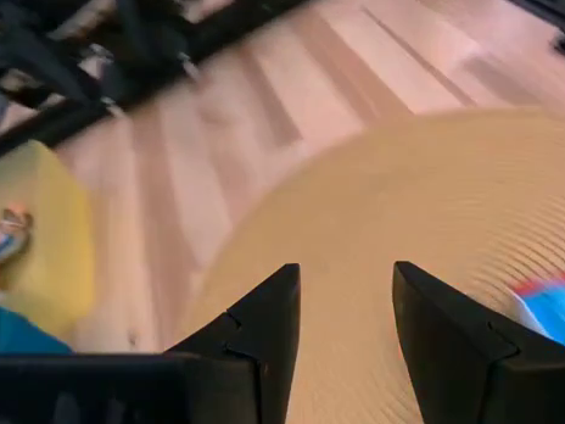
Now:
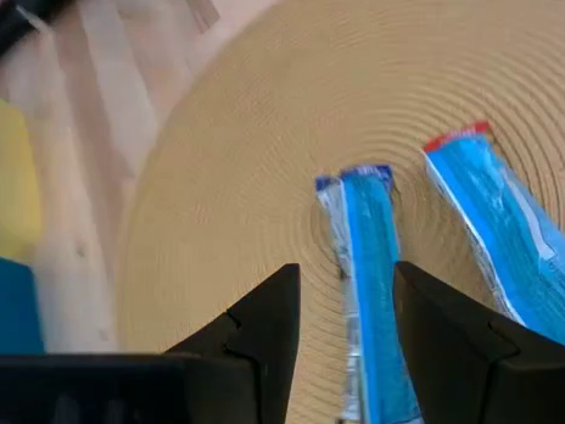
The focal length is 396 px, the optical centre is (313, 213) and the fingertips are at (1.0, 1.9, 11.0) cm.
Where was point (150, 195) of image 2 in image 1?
[218, 290]
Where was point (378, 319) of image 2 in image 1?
out of view
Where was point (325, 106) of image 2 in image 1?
[410, 233]
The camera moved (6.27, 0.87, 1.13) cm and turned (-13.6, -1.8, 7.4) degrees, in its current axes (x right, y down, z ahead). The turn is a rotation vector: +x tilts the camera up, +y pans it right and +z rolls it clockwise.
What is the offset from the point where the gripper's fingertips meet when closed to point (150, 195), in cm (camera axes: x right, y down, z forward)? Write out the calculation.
Match in image 1: (218, 290)
Lens distortion: small
With the camera's turn undone = (218, 290) rotated by (13.6, 1.8, -7.4) degrees = (237, 206)
Shift in x = 237 - 150 = 87 px
Pixels from centre = 237 - 313 = -76 px
Depth = (focal length × move right - pixels from centre × move ahead) / shift = (396 × 6.27 - (-76) × 1.13) / 87 = (2482.92 - (-85.88)) / 87 = 2568.8 / 87 = 29.5 cm
Right of the camera = (x - centre x) × depth / focal length = (150 - 313) × 29.5 / 396 = -12.1 cm
Down from the camera = (y - centre y) × depth / focal length = (195 - 213) × 29.5 / 396 = -1.3 cm
Offset = (right, down, depth) - fingertips = (-12.1, -1.3, 29.5) - (1.0, 1.9, 11.0) = (-13.1, -3.2, 18.5) cm
Would closing now pinch that exact spot? no
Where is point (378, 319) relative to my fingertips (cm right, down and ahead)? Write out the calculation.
Match in image 1: out of view, so can't triangulate
Depth ≈ 17.3 cm
Right of the camera = (x - centre x) × depth / focal length = (378 - 313) × 17.3 / 396 = 2.8 cm
Down from the camera = (y - centre y) × depth / focal length = (319 - 213) × 17.3 / 396 = 4.6 cm
Offset = (right, down, depth) - fingertips = (2.8, 4.6, 17.3) - (1.0, 1.9, 11.0) = (1.8, 2.7, 6.3) cm
Would closing now pinch that exact spot? no
